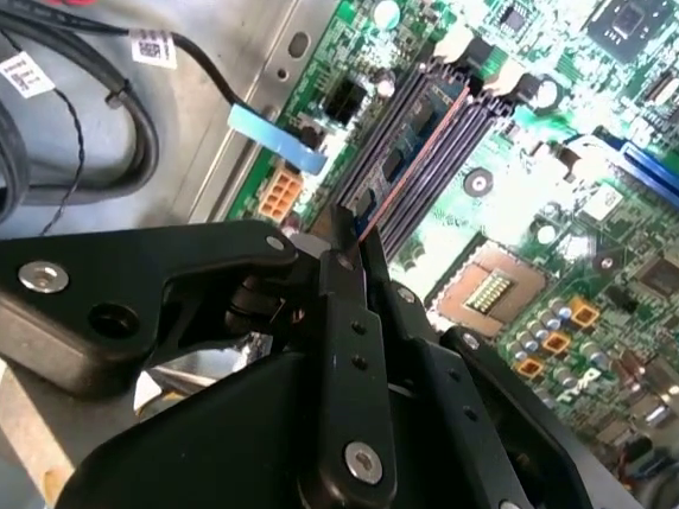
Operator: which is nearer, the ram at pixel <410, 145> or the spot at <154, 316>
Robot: spot at <154, 316>
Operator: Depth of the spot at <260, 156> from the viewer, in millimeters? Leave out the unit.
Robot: 177
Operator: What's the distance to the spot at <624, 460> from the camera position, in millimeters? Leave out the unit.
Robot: 243
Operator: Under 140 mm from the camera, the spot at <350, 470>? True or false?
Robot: true
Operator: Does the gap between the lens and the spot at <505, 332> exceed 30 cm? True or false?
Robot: false
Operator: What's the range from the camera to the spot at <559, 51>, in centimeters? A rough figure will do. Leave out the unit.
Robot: 16
